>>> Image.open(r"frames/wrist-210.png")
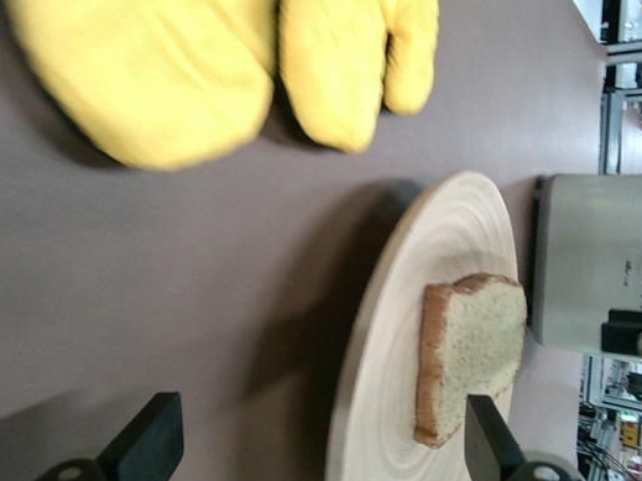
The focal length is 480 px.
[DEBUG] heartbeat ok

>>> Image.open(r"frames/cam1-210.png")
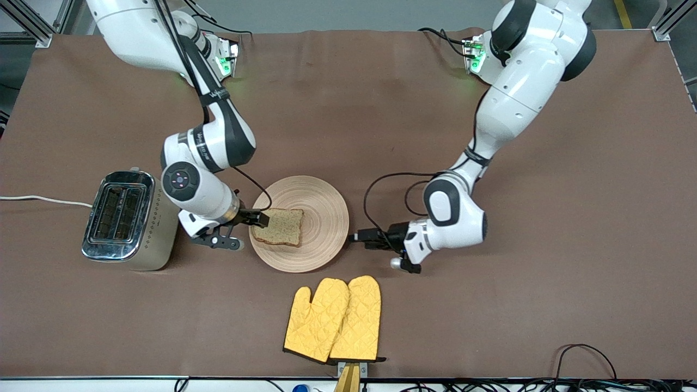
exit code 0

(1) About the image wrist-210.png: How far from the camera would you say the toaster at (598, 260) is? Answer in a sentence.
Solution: From where the picture was taken, the toaster at (598, 260) is about 23.0 in away.
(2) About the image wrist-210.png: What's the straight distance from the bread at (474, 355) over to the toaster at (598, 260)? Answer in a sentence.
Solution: Measured in 3D, the distance from the bread at (474, 355) to the toaster at (598, 260) is 15.3 in.
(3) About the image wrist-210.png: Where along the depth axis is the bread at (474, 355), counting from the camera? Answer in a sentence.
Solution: Seen from the camera, the bread at (474, 355) lies at a depth of 11.6 in.
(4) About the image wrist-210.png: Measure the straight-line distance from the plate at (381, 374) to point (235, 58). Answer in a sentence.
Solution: The actual distance between the plate at (381, 374) and point (235, 58) is close to 5.8 in.
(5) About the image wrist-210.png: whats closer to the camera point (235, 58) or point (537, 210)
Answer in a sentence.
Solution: Between point (537, 210) and point (235, 58), the nearer to the camera turns out to be point (235, 58).
